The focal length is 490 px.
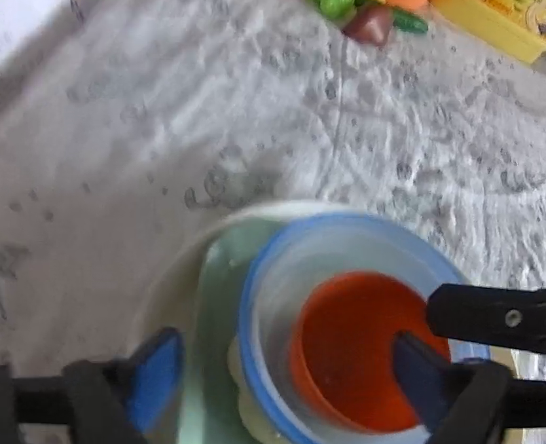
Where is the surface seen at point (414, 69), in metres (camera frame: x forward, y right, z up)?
(0.381, 0.118, 0.128)

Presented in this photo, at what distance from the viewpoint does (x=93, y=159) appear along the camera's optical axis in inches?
9.38

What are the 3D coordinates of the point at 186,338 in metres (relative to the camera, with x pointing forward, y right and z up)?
(0.188, -0.034, -0.046)

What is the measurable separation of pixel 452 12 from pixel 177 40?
315mm

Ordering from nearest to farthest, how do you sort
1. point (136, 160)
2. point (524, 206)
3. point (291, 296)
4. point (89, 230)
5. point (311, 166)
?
point (291, 296) → point (89, 230) → point (136, 160) → point (311, 166) → point (524, 206)

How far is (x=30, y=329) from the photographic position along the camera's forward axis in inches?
7.24

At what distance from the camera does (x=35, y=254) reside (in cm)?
20.2

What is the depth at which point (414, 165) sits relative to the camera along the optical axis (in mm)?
310

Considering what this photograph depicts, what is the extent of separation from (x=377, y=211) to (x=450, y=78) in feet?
0.618

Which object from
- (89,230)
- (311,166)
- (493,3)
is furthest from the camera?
(493,3)

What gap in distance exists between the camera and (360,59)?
0.363 meters

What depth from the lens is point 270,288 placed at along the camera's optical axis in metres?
0.169

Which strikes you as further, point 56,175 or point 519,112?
point 519,112

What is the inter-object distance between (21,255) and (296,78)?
0.213 m

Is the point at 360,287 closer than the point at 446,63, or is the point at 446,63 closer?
the point at 360,287

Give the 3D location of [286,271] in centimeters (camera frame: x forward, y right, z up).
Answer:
(17.5, 0.5, -1.8)

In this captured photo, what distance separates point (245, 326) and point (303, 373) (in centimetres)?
2.5

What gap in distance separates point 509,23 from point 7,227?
19.61 inches

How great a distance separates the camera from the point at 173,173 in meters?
0.250

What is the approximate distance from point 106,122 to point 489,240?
0.247 m

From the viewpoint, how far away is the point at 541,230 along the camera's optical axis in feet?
1.066

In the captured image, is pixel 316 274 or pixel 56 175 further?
pixel 56 175

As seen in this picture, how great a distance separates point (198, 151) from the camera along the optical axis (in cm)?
26.1
